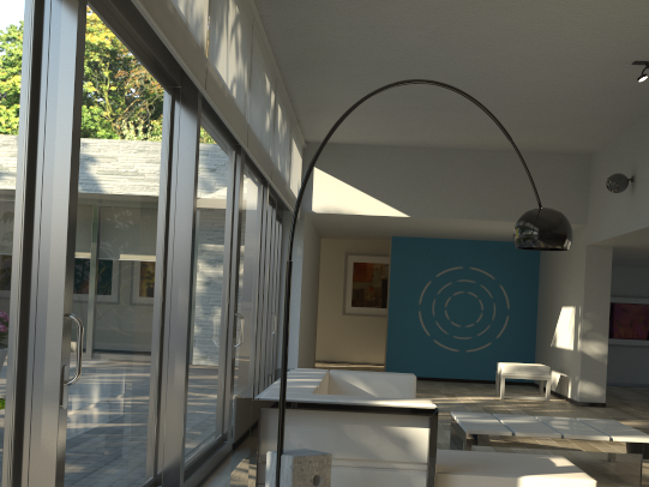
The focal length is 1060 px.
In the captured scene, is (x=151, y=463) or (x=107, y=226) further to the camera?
(x=151, y=463)

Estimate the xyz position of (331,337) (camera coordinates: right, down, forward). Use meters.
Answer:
(0.14, 1.79, 20.17)

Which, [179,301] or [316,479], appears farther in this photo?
[179,301]

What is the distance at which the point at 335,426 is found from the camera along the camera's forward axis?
4.44 meters

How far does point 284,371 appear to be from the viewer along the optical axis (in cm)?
399

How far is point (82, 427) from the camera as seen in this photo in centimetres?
388

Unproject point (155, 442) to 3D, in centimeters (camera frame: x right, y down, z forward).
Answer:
(-84, 98, 523)

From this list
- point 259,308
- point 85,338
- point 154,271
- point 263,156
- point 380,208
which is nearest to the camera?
point 85,338

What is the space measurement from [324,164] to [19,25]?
977 centimetres

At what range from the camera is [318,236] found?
1677 cm

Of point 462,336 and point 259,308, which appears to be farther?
point 462,336

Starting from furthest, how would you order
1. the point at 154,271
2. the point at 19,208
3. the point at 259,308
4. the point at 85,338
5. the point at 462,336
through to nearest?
the point at 462,336 > the point at 259,308 > the point at 154,271 > the point at 85,338 > the point at 19,208

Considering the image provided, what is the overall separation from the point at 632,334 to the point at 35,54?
15142 millimetres

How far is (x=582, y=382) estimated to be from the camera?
1277 centimetres

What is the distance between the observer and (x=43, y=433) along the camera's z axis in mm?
3420

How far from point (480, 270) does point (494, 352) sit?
127 centimetres

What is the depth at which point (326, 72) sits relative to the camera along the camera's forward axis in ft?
30.2

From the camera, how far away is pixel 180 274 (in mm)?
5324

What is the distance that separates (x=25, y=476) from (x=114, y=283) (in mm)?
1074

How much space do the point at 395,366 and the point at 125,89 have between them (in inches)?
485

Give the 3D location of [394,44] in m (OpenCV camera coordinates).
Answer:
(0.53, -1.50, 8.14)

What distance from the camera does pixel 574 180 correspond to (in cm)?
1293

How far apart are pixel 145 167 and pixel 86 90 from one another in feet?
3.41
